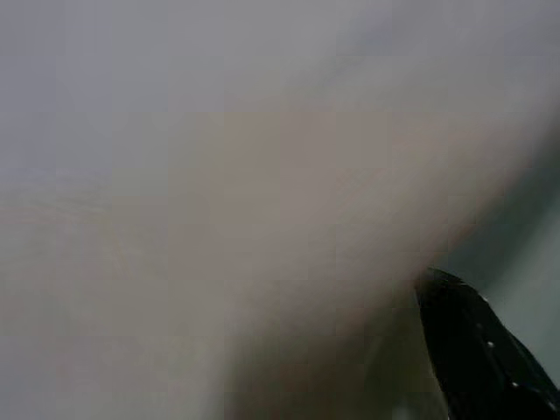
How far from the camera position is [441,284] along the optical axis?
91 mm

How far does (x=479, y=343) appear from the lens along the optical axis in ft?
0.24

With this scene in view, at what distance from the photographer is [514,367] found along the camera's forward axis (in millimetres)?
67

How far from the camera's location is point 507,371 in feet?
0.22

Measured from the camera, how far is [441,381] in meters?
0.08
